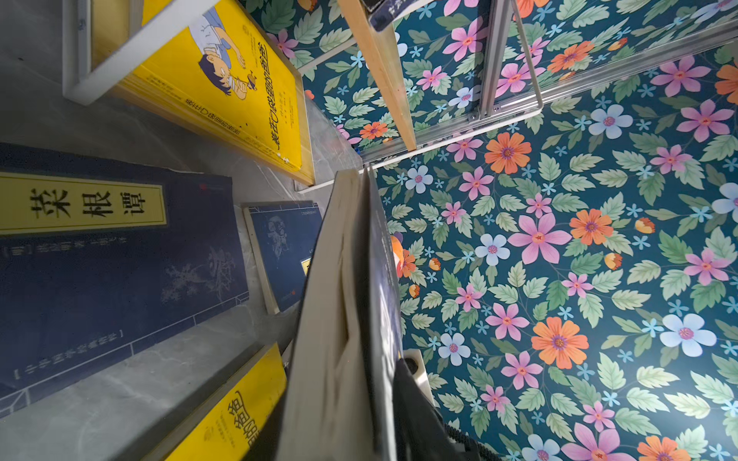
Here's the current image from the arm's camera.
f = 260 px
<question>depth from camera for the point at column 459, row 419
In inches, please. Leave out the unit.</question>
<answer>29.2</answer>
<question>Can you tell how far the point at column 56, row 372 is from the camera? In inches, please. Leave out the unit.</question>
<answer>5.8</answer>
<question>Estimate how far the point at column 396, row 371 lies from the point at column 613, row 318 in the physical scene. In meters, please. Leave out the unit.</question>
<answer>0.845</answer>
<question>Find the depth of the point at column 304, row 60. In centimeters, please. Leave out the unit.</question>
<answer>51.8</answer>
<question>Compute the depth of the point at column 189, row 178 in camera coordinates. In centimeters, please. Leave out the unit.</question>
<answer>23.7</answer>
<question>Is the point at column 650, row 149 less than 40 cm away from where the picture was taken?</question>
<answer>no</answer>
